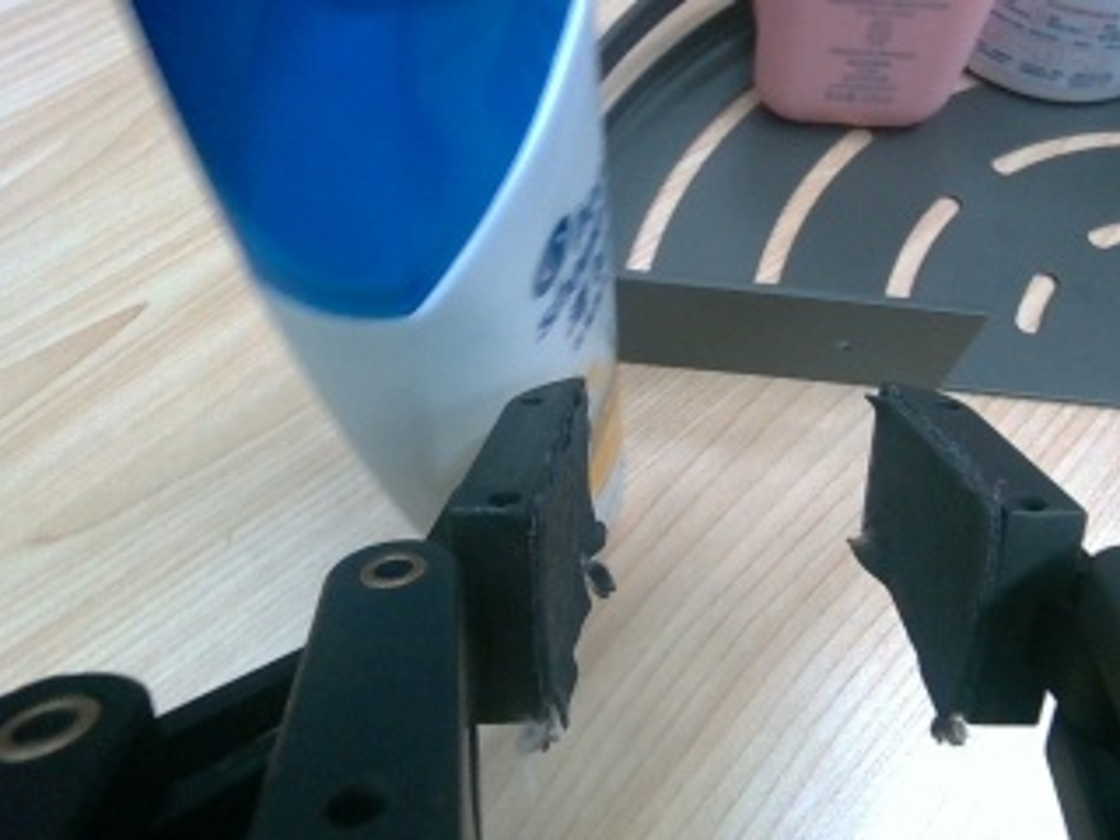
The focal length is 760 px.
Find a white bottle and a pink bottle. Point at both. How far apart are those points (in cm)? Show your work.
White bottle: at (1072, 50), depth ≈ 25.3 cm
Pink bottle: at (859, 61), depth ≈ 23.7 cm
Gap across the image ≈ 7.7 cm
Depth gap = 25.3 - 23.7 = 1.6 cm
Distance = sqrt(gap across the image^2 + depth gap^2) = sqrt(7.7^2 + 1.6^2) = 7.9 cm
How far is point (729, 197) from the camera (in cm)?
25.3
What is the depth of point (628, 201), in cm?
25.2
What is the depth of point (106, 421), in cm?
21.4
